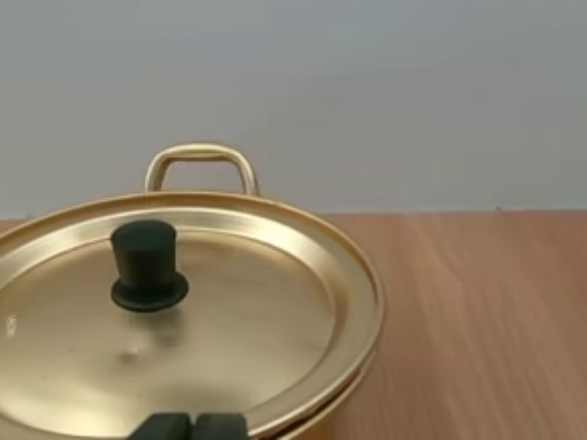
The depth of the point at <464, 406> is 0.337m.
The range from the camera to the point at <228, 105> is 0.472m.
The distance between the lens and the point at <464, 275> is 0.433m.
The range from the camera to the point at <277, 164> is 0.490m.
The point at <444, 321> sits 0.395m from the camera.
